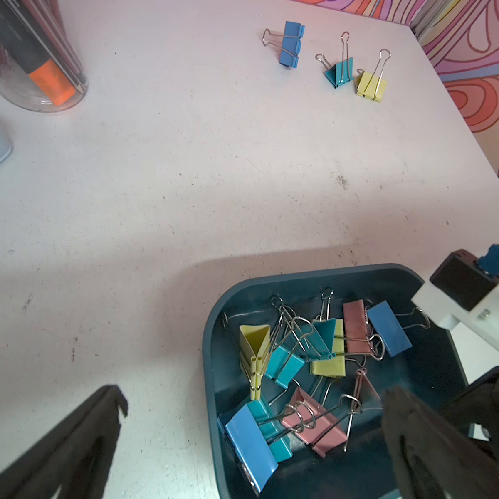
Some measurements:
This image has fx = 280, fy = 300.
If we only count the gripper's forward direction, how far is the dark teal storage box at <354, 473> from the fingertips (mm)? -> It's 64 mm.
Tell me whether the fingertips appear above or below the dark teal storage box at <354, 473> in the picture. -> The fingertips appear above the dark teal storage box at <354, 473> in the picture.
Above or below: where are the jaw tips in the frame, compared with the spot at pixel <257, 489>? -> The jaw tips appear above the spot at pixel <257, 489> in the frame.
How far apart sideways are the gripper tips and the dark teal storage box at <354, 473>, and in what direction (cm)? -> 8.7 cm to the right to line up with the dark teal storage box at <354, 473>.
